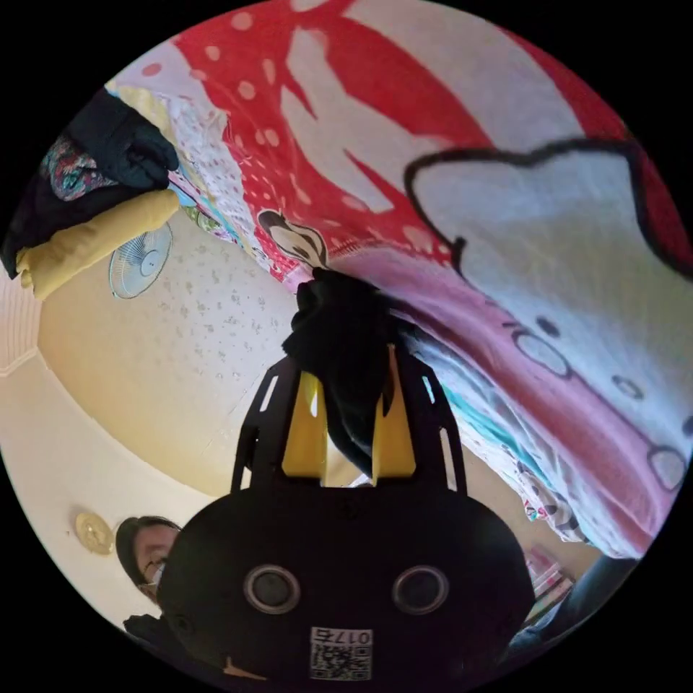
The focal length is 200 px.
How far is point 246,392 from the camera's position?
145.5cm

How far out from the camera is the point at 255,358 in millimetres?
1390

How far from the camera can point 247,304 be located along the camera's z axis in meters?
1.244

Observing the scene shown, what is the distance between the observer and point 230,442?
1551 mm

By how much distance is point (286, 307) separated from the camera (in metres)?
1.345

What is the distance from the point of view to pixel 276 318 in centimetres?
134.7

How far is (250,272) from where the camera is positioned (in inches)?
46.24

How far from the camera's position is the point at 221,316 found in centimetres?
120.8
